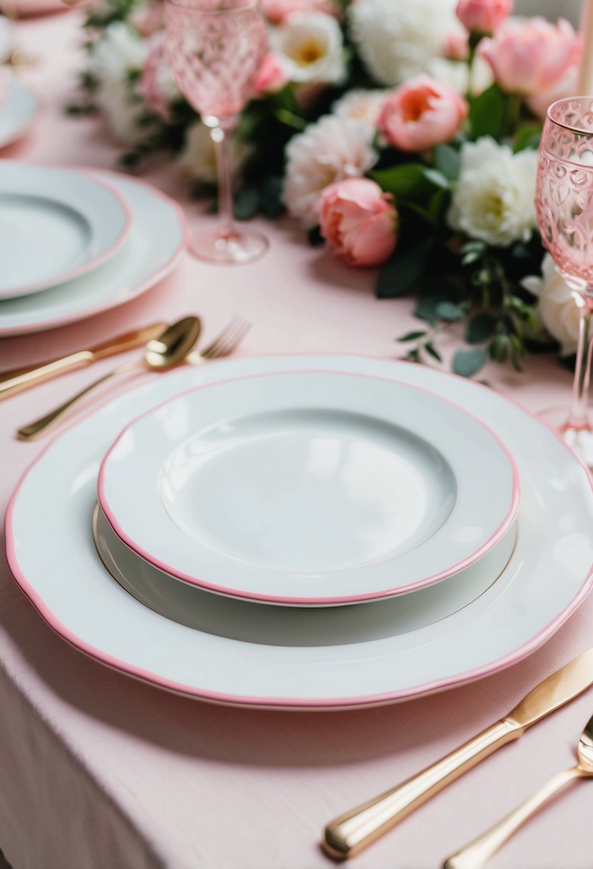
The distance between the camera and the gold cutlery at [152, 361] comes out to 85 centimetres.
